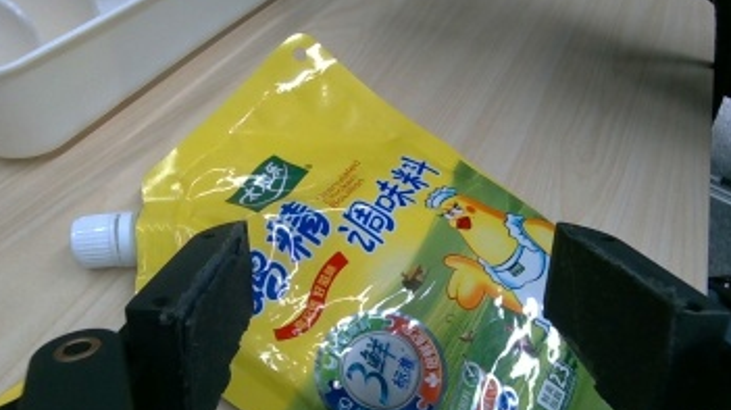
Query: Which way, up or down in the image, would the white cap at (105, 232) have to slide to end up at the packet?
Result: Down
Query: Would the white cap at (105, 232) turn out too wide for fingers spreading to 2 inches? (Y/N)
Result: N
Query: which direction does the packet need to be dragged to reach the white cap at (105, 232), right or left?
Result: Left
